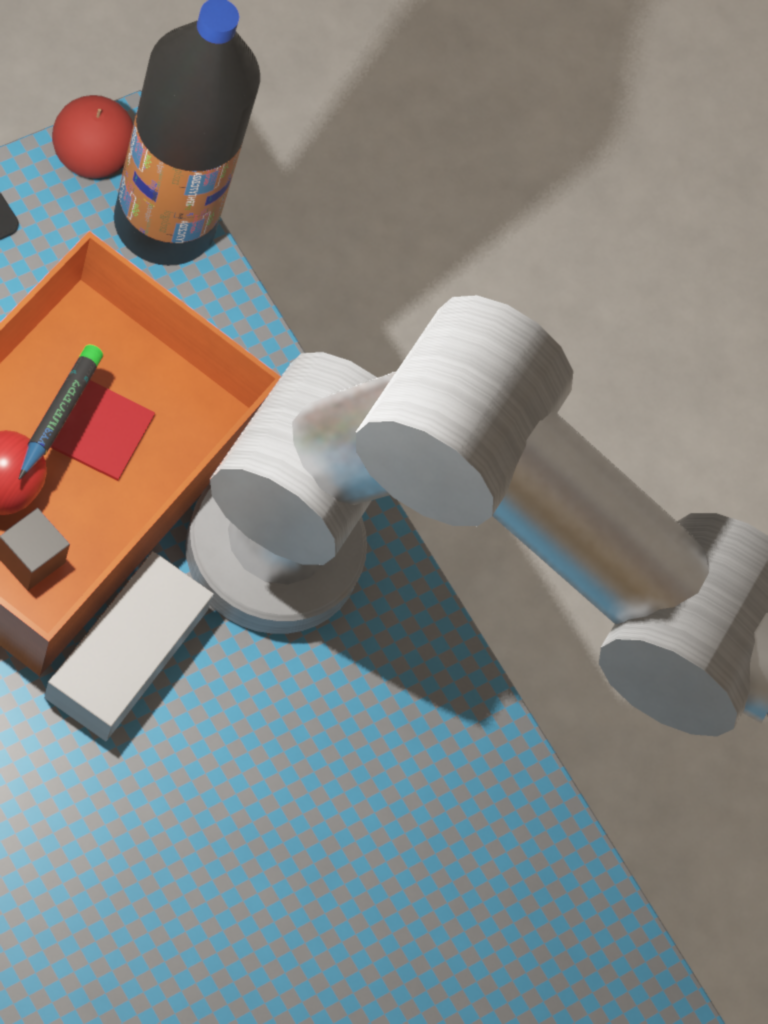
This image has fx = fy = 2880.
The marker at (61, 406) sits 2.27 m from the camera.
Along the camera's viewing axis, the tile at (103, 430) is 2.34 m out.
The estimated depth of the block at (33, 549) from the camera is 2.25 m.
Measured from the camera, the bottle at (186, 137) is 2.24 m away.
